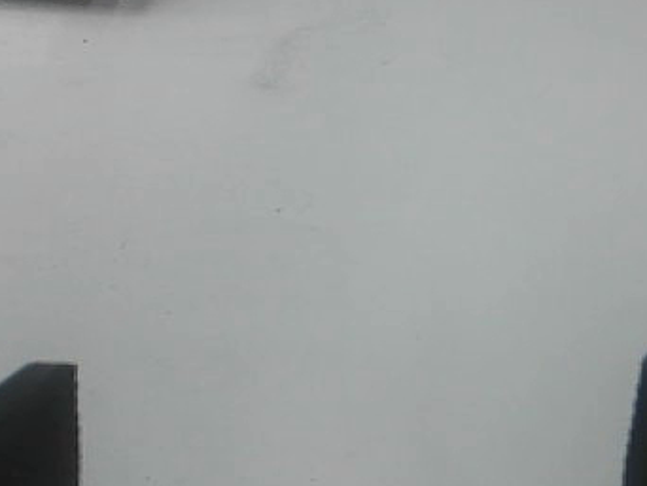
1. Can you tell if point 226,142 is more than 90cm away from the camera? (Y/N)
N
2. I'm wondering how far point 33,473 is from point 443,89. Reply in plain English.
The direct distance between point 443,89 and point 33,473 works out to 42.6cm.
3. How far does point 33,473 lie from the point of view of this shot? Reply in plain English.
The camera's distance to point 33,473 comes out to 10.5cm.
